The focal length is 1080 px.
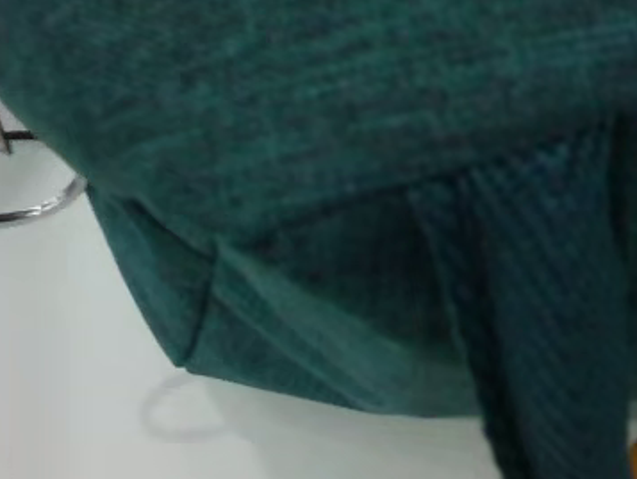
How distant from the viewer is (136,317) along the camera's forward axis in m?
0.274

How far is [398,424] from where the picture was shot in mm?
252

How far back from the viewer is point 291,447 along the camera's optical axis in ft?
0.836

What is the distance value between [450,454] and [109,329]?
8.9 cm

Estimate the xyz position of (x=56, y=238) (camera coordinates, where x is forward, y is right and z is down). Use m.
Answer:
(0.286, -0.067, 0.000)

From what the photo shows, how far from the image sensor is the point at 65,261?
284 mm

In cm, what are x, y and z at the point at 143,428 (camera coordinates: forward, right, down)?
(26.3, -4.1, 4.4)

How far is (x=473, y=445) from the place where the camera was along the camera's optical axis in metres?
0.248

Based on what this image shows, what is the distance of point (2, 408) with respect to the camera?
0.889 ft

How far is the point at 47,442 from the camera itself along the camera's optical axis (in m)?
0.266

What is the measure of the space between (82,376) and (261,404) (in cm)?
4.5

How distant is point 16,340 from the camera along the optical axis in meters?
0.277

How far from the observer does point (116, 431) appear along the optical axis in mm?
264

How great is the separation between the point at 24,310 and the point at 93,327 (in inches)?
0.74

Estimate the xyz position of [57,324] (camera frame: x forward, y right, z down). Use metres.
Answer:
(0.277, -0.064, 0.021)
